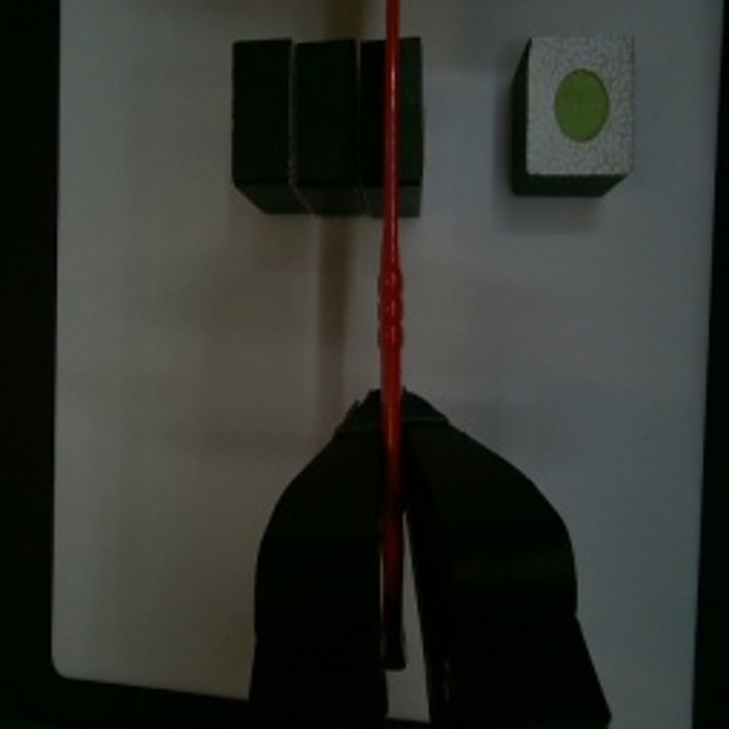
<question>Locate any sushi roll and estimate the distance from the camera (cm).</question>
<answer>(287, 130), 14.6 cm</answer>
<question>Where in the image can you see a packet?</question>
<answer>packet not visible</answer>
